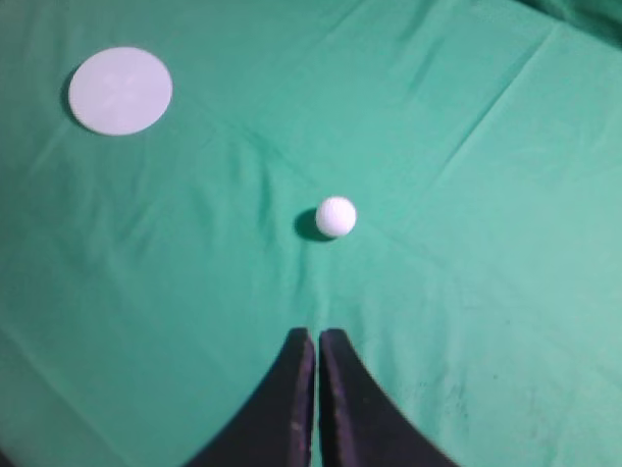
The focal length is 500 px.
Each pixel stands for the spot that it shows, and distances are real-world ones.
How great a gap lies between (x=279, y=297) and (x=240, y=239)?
7.9cm

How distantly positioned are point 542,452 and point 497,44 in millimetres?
457

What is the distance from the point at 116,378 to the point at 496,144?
0.46 m

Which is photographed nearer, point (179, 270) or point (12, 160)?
point (179, 270)

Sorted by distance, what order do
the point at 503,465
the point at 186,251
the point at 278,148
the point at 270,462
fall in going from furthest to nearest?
1. the point at 278,148
2. the point at 186,251
3. the point at 503,465
4. the point at 270,462

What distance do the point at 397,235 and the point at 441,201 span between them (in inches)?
2.43

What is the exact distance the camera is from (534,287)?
48.7cm

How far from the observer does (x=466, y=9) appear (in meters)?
0.64

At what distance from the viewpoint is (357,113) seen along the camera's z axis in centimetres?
59.1

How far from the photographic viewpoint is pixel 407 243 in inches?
20.37

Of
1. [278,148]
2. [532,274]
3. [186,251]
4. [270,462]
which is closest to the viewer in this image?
[270,462]

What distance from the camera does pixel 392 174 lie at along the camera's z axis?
1.812 feet

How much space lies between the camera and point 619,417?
0.43m

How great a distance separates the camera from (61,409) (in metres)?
0.48

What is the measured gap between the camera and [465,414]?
17.58 inches

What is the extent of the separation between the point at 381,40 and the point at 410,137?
0.15 m

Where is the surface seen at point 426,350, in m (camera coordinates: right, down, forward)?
(0.108, 0.109, 0.472)

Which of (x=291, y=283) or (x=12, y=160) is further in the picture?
(x=12, y=160)

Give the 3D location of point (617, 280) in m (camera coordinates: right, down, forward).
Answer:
(0.293, 0.045, 0.481)

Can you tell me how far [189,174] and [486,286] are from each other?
345 mm

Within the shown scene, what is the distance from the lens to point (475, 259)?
0.50 metres

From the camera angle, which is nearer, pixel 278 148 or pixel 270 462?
pixel 270 462

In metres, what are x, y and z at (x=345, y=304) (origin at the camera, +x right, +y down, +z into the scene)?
(0.034, 0.070, 0.498)
